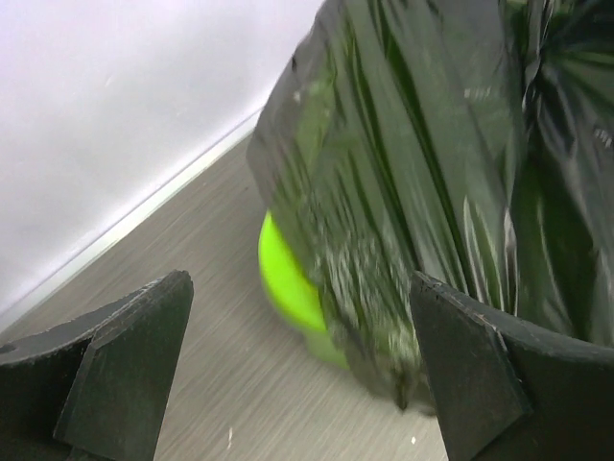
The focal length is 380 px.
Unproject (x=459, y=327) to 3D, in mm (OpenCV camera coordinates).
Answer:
(41, 26, 102)

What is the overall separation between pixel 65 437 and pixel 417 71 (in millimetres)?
237

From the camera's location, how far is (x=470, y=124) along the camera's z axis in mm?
221

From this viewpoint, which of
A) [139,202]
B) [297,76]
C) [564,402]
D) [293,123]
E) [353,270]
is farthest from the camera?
[139,202]

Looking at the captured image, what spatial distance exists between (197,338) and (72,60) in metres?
0.38

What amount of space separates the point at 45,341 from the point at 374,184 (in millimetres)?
164

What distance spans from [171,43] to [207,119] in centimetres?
15.5

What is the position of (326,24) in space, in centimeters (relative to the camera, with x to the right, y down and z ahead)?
(1.3, -14.2, 25.6)

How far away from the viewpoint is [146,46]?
0.47 m

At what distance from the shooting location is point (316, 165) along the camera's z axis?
0.21 m

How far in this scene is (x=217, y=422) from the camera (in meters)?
0.49

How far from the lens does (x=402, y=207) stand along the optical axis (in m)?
0.20

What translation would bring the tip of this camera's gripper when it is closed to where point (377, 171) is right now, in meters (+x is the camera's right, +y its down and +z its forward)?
(0.042, -0.052, 0.059)

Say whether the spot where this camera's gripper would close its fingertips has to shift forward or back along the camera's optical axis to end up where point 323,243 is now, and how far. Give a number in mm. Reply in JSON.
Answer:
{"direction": "forward", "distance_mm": 45}

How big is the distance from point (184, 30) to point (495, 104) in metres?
0.42

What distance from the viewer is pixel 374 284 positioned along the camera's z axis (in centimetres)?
18.7

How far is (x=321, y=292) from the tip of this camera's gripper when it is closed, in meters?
0.04

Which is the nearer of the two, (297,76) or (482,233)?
(482,233)

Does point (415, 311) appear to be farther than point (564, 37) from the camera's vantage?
No

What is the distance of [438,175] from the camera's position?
0.681 feet

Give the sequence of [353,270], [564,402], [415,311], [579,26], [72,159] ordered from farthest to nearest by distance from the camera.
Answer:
1. [72,159]
2. [579,26]
3. [353,270]
4. [415,311]
5. [564,402]

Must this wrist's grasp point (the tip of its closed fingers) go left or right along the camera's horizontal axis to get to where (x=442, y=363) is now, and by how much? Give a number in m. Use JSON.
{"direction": "right", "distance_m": 0.044}

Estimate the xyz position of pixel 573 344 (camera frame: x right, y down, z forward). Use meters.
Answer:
(0.056, 0.023, 0.078)

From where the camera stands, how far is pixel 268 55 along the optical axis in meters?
0.65

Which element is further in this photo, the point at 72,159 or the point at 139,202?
the point at 139,202

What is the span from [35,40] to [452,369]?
0.47 meters

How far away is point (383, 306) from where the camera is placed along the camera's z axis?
18.4cm
